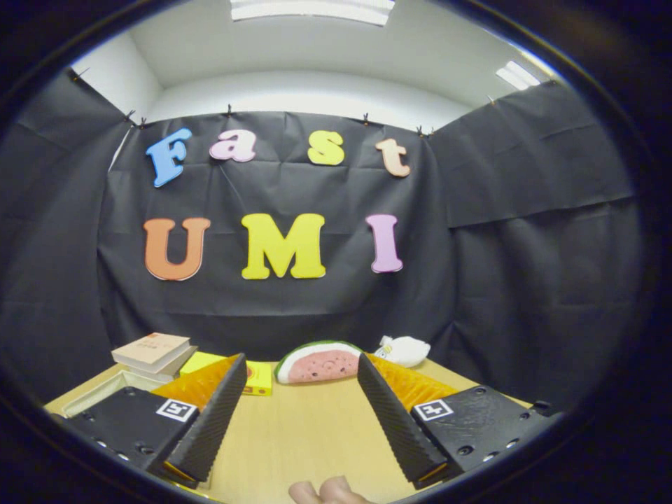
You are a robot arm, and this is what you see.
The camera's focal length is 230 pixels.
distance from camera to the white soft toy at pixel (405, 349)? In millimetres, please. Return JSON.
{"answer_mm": 665}
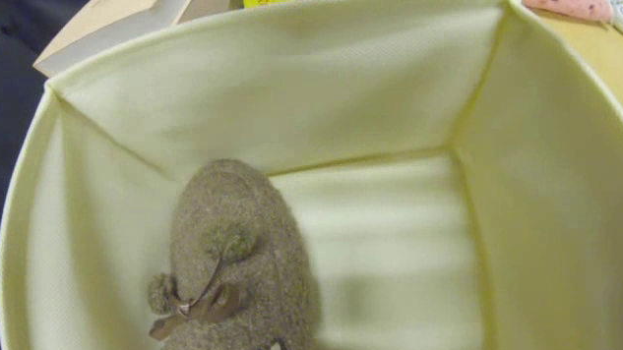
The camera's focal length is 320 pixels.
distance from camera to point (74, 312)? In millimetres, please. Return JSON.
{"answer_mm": 88}
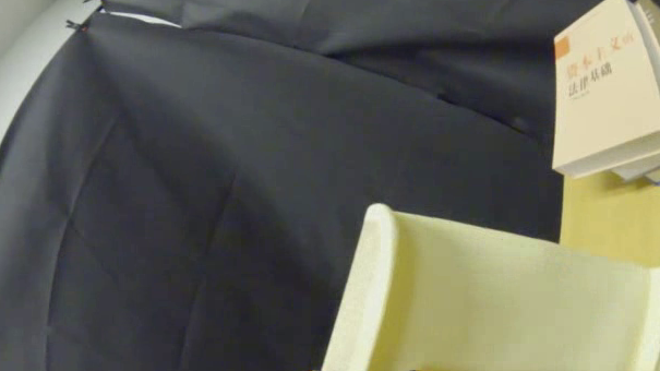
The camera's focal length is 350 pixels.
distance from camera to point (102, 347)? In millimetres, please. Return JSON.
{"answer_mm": 712}
